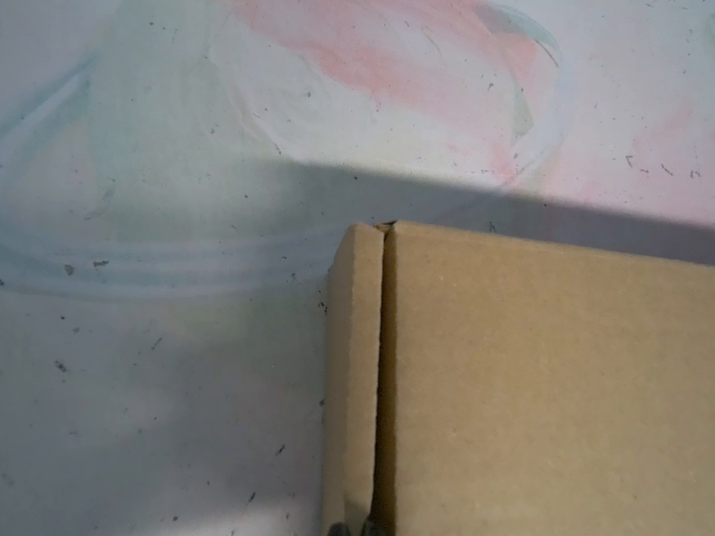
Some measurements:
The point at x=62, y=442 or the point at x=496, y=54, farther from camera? point at x=496, y=54
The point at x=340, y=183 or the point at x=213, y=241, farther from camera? point at x=340, y=183
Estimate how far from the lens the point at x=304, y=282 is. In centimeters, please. 15.0
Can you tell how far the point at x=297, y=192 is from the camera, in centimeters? 15.8
